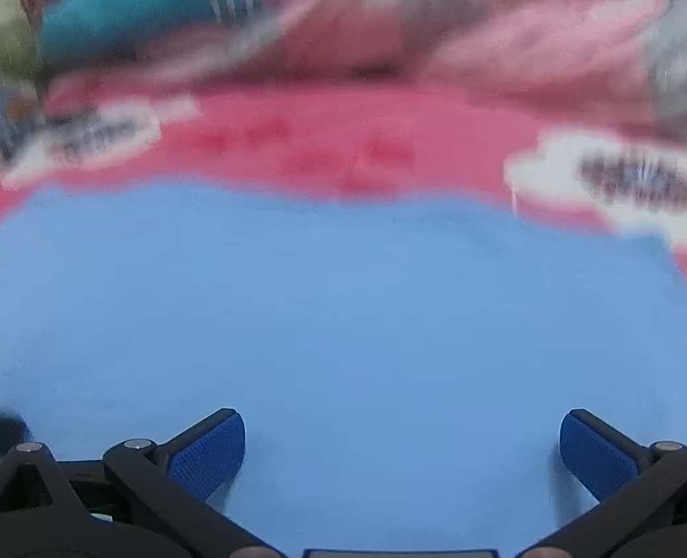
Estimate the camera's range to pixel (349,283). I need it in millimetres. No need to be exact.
approx. 240 mm
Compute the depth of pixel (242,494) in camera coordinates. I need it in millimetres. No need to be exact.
approx. 144 mm
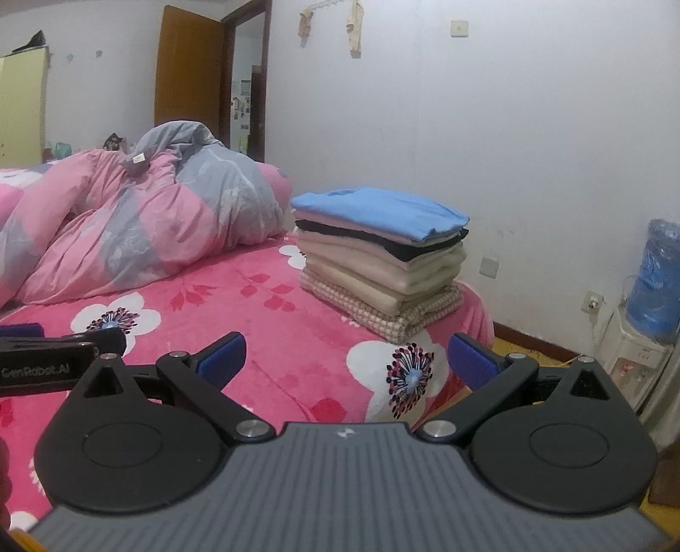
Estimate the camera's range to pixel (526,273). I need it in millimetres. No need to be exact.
approx. 1335 mm
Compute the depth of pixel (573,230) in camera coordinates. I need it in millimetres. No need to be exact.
approx. 1133 mm
